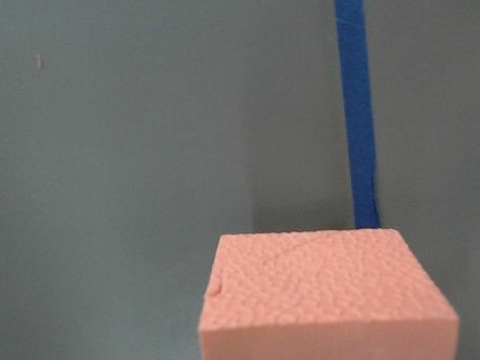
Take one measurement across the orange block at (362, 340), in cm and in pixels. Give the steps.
Physical span ≈ 5.7 cm
Opposite edges: (201, 340), (456, 340)
Span in pixels = 456 - 201 = 255 px
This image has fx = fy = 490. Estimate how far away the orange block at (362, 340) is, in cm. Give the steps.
Distance = focal length × physical span / span in pixels = 490 × 5.7 / 255 = 11.0 cm
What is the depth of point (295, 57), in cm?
17.4
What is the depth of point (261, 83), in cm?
17.7
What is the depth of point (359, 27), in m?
0.170
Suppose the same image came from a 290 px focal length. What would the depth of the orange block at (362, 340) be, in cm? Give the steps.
Distance = focal length × physical span / span in pixels = 290 × 5.7 / 255 = 6.5 cm
